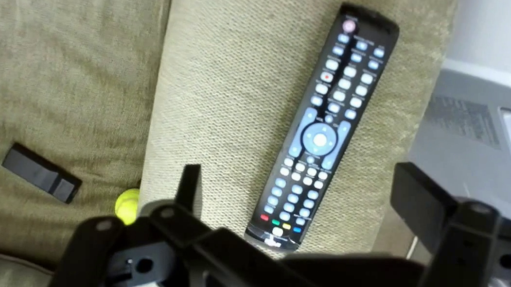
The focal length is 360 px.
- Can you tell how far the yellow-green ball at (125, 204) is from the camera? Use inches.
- It's 24.0 in away.
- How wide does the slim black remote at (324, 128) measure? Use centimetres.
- Approximately 4.7 cm.
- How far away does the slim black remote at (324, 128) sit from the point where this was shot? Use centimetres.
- 28.0 cm, roughly.
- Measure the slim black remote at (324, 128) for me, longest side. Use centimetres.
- About 20.9 cm, I think.
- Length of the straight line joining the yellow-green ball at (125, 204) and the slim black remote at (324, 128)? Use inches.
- ~17.1 in
